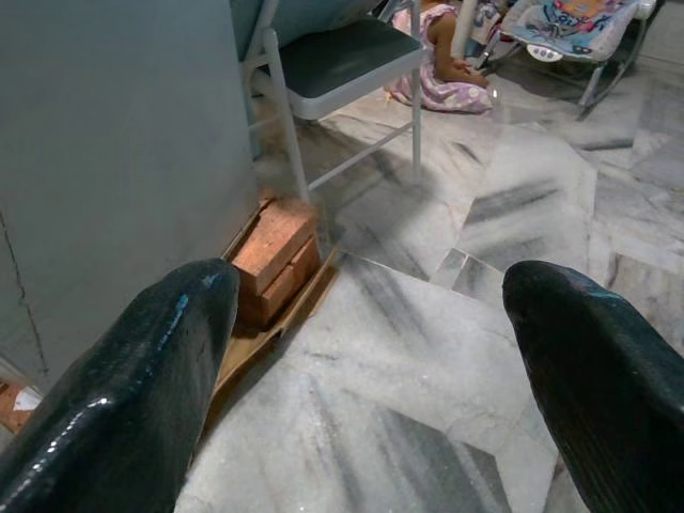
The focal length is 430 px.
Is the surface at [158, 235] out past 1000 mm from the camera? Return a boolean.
false
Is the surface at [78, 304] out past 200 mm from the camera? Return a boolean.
true
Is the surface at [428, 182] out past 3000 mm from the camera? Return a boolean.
false
